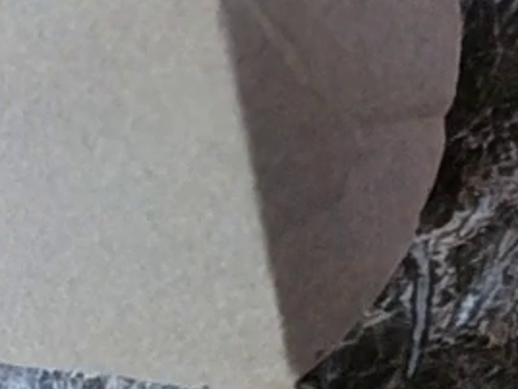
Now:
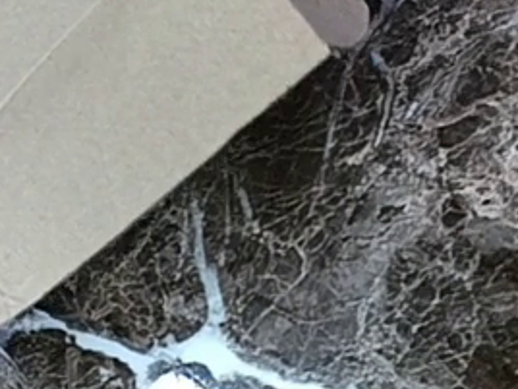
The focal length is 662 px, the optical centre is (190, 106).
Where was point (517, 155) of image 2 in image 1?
out of view
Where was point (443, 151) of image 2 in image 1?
out of view
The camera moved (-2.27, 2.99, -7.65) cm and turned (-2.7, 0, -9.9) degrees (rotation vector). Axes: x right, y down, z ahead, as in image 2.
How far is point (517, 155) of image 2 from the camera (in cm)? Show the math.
Same point in image 1: out of view, so can't triangulate
Depth by eye ≈ 14.5 cm
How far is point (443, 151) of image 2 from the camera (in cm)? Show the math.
Same point in image 1: out of view, so can't triangulate
Depth by eye ≈ 15.5 cm
